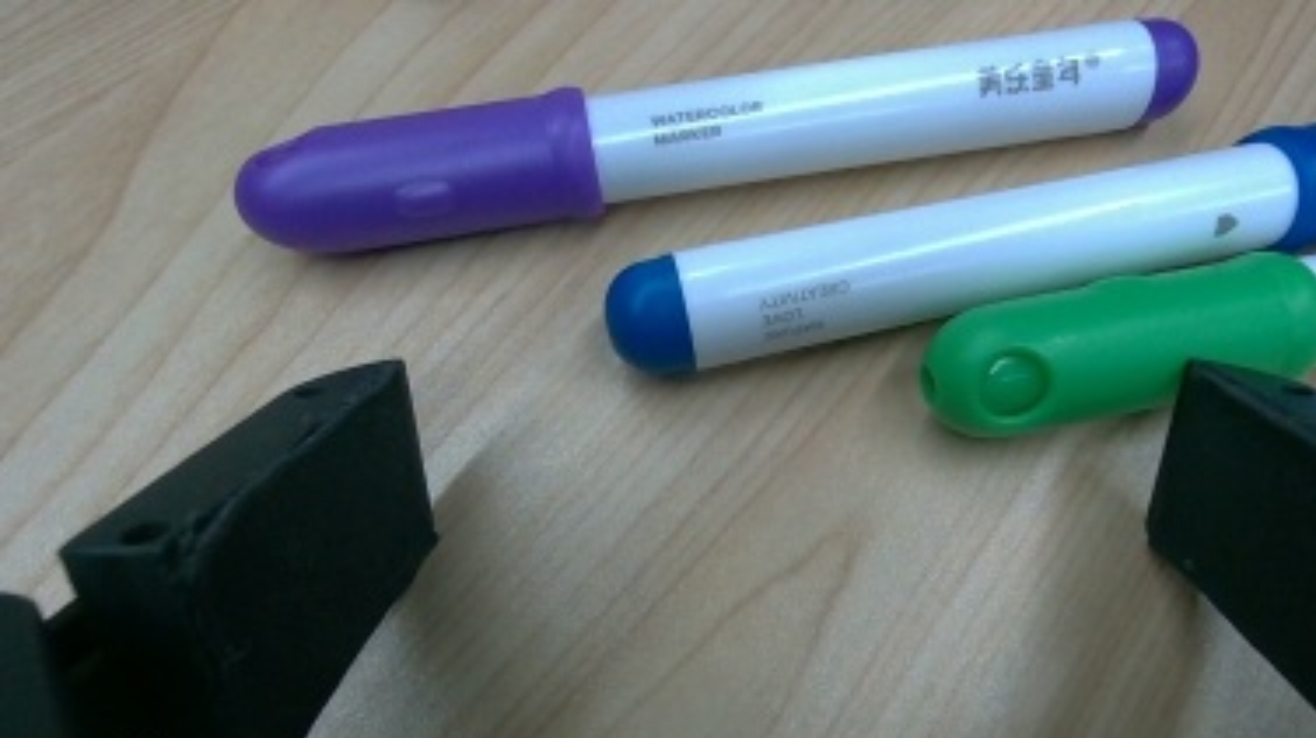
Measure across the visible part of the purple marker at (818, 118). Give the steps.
Physical span ≈ 13.3 cm
Edges: (240, 200), (1193, 66)
Apparent span = √((1193 − 240)² + (200 − 66)²) = 962 px
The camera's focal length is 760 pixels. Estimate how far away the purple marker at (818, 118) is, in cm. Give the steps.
Distance = focal length × physical span / apparent span = 760 × 13.3 / 962 = 10.5 cm
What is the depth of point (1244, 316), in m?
0.089
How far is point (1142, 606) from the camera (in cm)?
9.3
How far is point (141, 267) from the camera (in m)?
0.109
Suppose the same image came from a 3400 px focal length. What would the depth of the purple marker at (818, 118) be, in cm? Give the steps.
Distance = focal length × physical span / apparent span = 3400 × 13.3 / 962 = 47.0 cm
